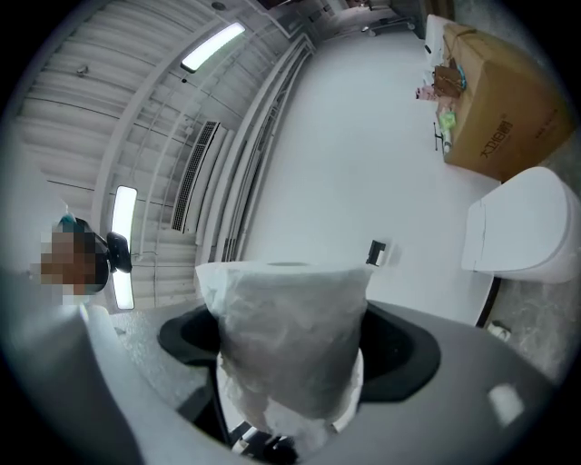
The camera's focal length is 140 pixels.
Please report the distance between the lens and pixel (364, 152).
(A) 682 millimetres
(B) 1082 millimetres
(B) 1082 millimetres
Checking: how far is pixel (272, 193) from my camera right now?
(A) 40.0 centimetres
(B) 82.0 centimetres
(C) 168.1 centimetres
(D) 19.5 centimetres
(C) 168.1 centimetres
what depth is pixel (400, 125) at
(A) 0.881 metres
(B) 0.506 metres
(A) 0.881 metres
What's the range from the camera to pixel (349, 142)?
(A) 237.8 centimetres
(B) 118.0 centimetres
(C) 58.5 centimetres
(B) 118.0 centimetres
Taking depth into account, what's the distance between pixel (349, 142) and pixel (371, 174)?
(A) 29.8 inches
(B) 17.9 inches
(B) 17.9 inches
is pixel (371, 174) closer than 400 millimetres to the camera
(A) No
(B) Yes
(A) No
